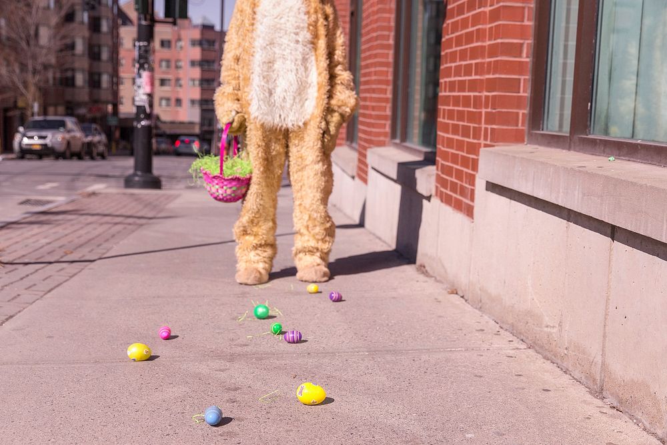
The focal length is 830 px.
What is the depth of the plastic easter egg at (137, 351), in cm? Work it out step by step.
Edges: (126, 352), (151, 352)
True size ≈ 12.1 cm
Apparent size = 151 − 126 = 25 px
Distance = focal length × true size / apparent size = 830 × 12.1 / 25 = 401.7 cm
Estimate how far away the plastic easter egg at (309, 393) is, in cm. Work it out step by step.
Edges: (295, 393), (326, 393)
True size ≈ 12.6 cm
Apparent size = 326 − 295 = 31 px
Distance = focal length × true size / apparent size = 830 × 12.6 / 31 = 337.4 cm
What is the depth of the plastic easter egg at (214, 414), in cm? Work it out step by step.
Edges: (213, 405), (213, 426)
True size ≈ 8.0 cm
Apparent size = 426 − 405 = 21 px
Distance = focal length × true size / apparent size = 830 × 8.0 / 21 = 316.2 cm
